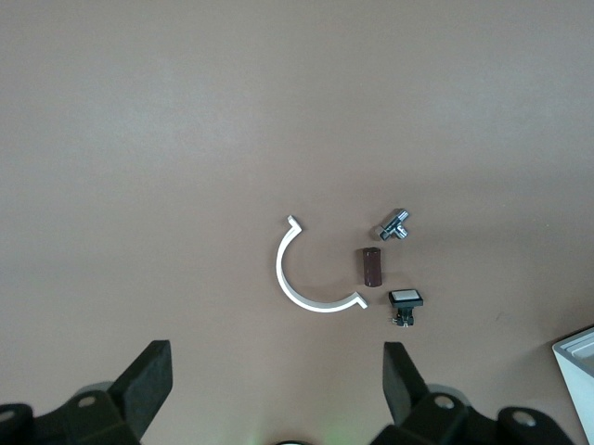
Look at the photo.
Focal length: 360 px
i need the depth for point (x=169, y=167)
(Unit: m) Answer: Estimated at 0.578 m.
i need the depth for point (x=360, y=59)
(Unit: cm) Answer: Maybe 54.5 cm.
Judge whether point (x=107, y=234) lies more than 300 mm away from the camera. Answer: yes
